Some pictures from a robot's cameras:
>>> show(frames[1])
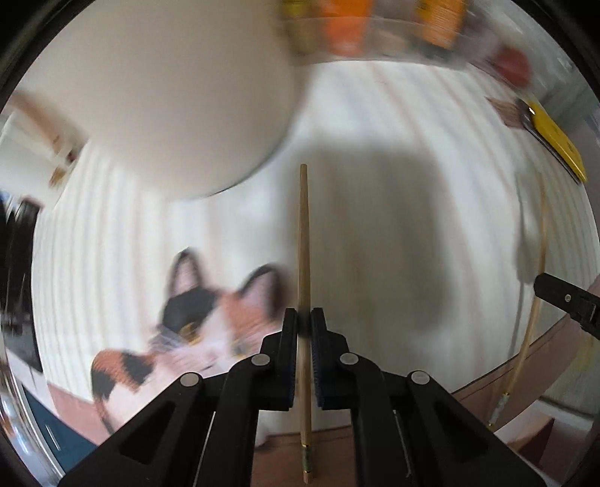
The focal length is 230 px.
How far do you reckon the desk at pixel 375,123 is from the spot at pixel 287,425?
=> about 268 millimeters
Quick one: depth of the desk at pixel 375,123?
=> about 176 millimeters
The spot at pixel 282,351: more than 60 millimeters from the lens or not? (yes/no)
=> yes
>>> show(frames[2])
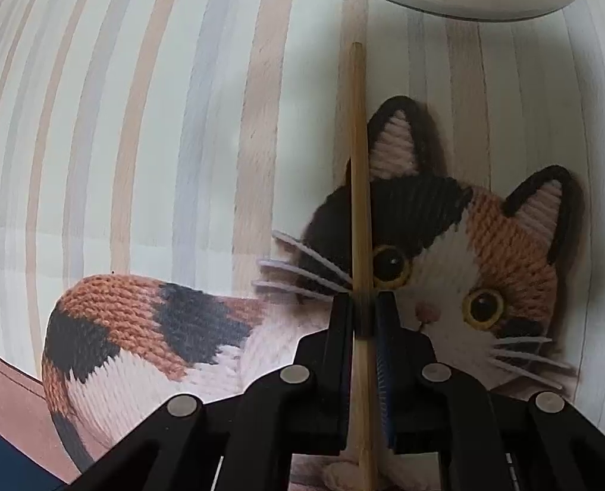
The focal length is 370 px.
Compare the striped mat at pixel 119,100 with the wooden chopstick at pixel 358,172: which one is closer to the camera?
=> the wooden chopstick
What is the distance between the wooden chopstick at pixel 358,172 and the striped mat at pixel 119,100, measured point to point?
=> about 130 millimeters
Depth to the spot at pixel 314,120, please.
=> about 143 millimeters
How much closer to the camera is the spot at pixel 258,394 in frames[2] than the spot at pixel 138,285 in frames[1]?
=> 92 millimeters
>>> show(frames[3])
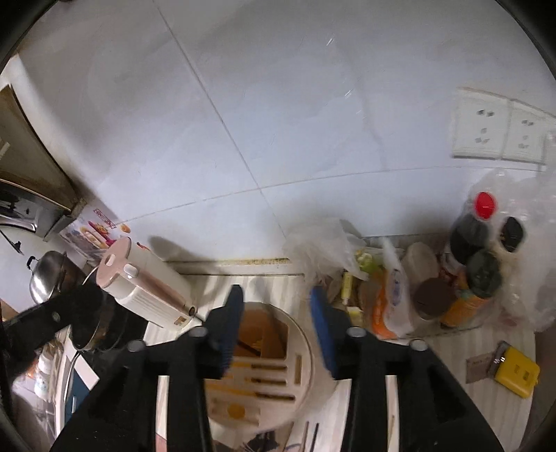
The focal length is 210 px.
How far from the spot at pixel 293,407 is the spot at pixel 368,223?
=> about 265 millimeters
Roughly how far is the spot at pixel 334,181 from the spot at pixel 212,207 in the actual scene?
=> about 188 millimeters
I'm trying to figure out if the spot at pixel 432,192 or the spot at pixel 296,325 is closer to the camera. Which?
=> the spot at pixel 296,325
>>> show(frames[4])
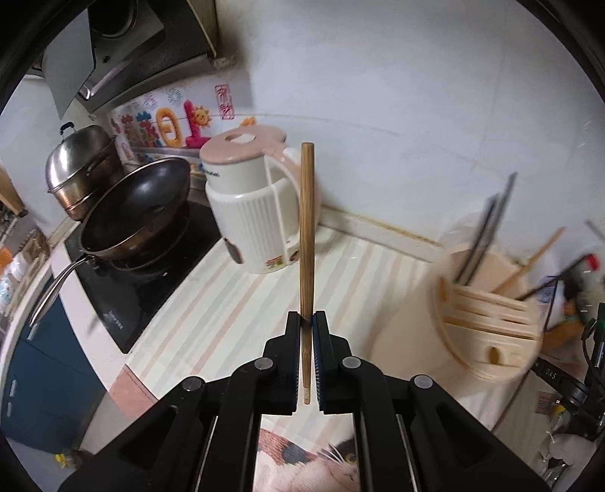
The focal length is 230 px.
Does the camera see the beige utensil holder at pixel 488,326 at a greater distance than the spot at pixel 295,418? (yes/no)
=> no
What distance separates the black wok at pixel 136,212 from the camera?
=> about 500 millimeters
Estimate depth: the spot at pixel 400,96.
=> about 249 millimeters
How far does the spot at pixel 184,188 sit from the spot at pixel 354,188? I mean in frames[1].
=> about 137 millimeters
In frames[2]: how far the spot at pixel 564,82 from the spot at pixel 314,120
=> about 116 millimeters
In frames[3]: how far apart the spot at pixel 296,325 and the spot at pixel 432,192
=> about 247 millimeters
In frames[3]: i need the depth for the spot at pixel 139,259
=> about 326 millimeters
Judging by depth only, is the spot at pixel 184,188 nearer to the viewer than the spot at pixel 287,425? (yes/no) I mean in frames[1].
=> no
